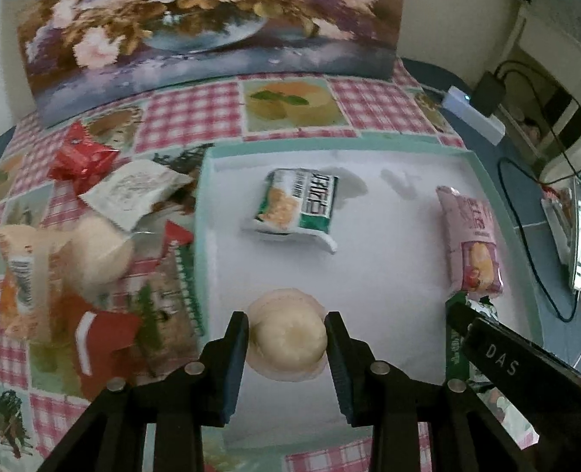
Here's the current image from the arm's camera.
what is distance of point <463, 124> to the camera
(Unit: cm) Round it. Spell it out.
Answer: Thirty-two centimetres.
what is distance of point <367, 467> to the camera
(Unit: cm) Round it. Spell it out.
Answer: Thirteen centimetres.
what is distance of point <241, 425> to the camera
(Unit: cm) Round it. Spell it out.
Answer: Fourteen centimetres.
